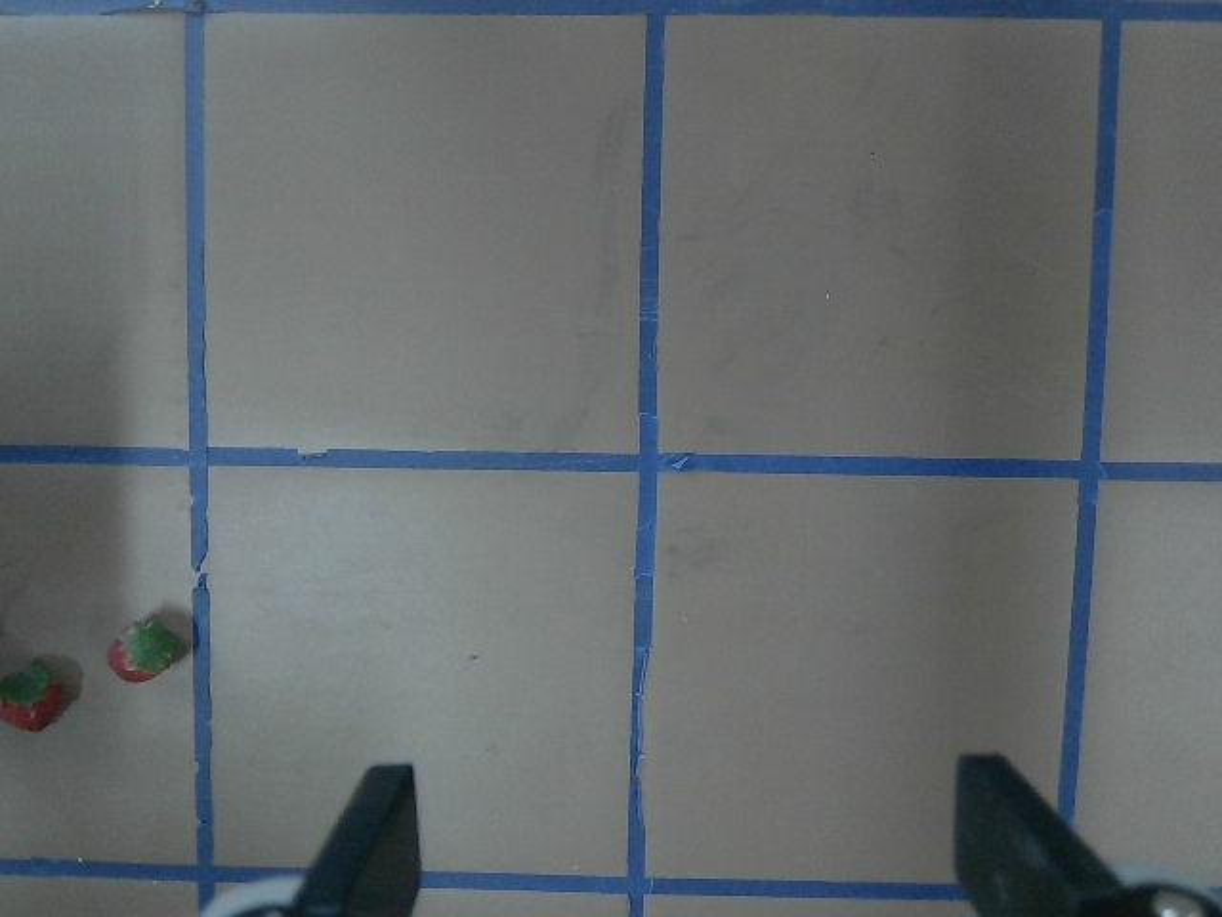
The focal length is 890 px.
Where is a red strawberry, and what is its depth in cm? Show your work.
Position in the image: (31, 692)
Edges: (31, 663), (31, 730)
Apparent size = 730 - 663 = 67 px
Actual size: about 3.6 cm
Distance = focal length * actual size / apparent size = 890 * 3.6 / 67 = 47.8 cm
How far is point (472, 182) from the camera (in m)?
0.464
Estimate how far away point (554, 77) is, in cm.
45.9
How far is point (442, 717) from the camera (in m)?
0.491
